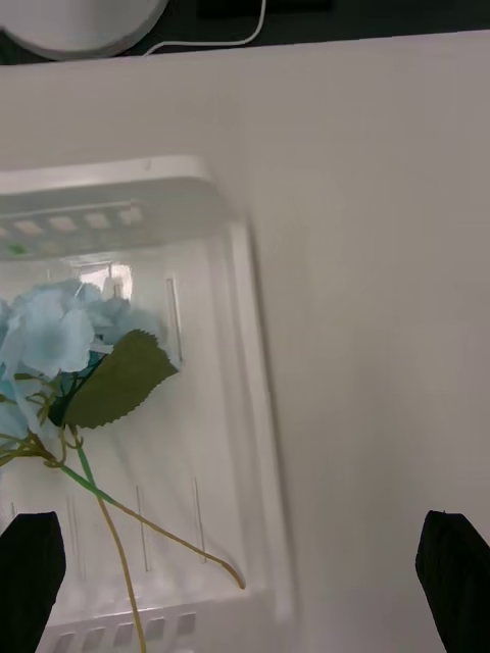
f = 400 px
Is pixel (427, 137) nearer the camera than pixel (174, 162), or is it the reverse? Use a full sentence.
In the comparison between pixel (427, 137) and pixel (174, 162), the closer to the camera is pixel (174, 162).
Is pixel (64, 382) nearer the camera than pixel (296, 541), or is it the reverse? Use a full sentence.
In the comparison between pixel (64, 382) and pixel (296, 541), the closer to the camera is pixel (64, 382).
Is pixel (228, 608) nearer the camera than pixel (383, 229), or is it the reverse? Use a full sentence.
In the comparison between pixel (228, 608) and pixel (383, 229), the closer to the camera is pixel (228, 608).
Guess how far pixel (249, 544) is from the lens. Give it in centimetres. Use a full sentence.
Relative to the camera, pixel (249, 544) sits at a depth of 36.0 centimeters.
